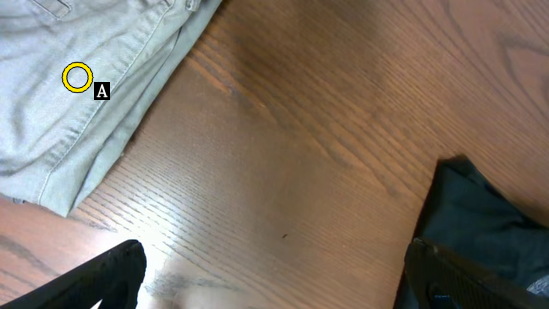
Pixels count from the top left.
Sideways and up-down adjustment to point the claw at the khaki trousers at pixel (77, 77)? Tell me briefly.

6.0 inches to the left and 1.3 inches up, then it's aligned.

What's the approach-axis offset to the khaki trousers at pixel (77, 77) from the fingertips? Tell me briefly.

Looks like 5.7 inches.

